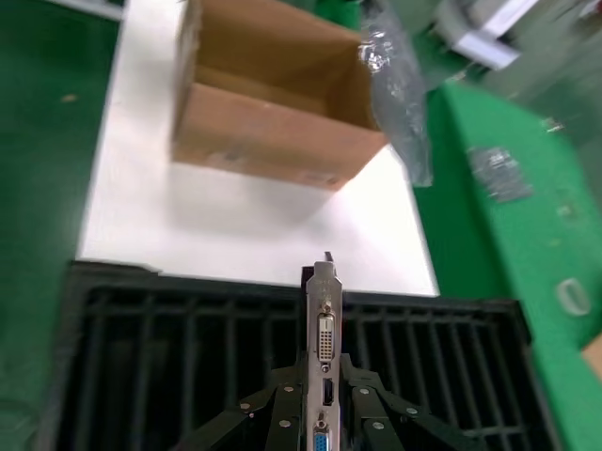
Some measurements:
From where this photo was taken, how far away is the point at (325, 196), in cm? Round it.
68 cm

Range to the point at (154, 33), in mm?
673 mm

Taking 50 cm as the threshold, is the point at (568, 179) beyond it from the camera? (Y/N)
Y

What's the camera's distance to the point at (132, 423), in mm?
299 mm

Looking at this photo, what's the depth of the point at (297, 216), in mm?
631 mm

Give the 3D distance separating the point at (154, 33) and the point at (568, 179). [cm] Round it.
133 cm

